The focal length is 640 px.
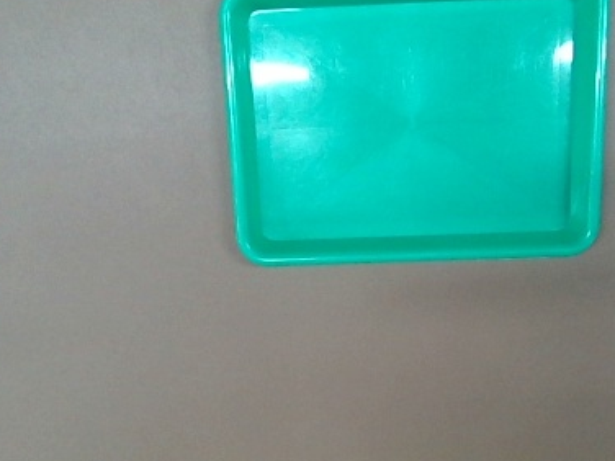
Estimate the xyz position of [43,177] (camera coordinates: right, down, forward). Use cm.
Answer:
(-25.5, -5.1, 63.3)

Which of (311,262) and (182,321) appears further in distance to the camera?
(182,321)

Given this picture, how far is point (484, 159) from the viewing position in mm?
594

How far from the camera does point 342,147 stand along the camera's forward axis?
60.4 cm

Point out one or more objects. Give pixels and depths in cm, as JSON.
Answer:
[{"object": "green tray", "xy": [417, 115], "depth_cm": 59.3}]

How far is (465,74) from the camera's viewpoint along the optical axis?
58.3cm

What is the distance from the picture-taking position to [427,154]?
23.55 inches

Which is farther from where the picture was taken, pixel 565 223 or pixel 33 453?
pixel 33 453

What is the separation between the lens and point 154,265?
2.098 ft

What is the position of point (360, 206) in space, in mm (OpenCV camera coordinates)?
(52, -22, 612)

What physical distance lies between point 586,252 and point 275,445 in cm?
37.5

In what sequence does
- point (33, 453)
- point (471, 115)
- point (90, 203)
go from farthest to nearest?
point (33, 453) > point (90, 203) > point (471, 115)

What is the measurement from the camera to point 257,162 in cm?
61.1

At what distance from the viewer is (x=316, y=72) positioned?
59.4 centimetres

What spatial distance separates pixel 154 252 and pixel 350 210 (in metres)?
0.20

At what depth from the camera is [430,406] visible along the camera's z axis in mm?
641

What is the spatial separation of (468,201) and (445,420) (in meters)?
0.23

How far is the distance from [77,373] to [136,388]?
0.206 feet
